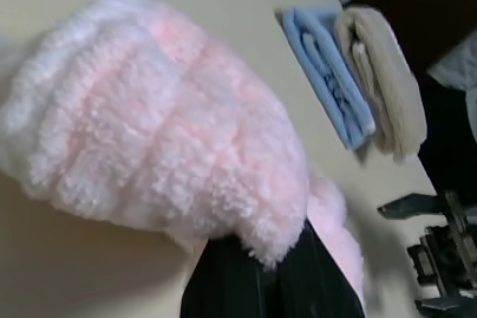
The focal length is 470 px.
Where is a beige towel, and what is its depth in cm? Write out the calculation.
Location: (366, 39)
Edge pixels: (357, 7), (411, 155)
Size in pixels = √((411 - 357)² + (155 - 7)²) = 158 px
Physical size ≈ 17.0 cm
Depth = focal length × physical size / size in pixels = 470 × 17.0 / 158 = 50.6 cm
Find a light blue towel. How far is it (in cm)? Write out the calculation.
Location: (308, 25)
Edge pixels: (305, 7), (354, 149)
Size in pixels = √((354 - 305)² + (149 - 7)²) = 150 px
Physical size ≈ 16.5 cm
Depth = focal length × physical size / size in pixels = 470 × 16.5 / 150 = 51.7 cm
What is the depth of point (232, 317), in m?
0.079
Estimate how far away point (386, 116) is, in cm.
50.6
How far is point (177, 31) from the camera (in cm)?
12.1
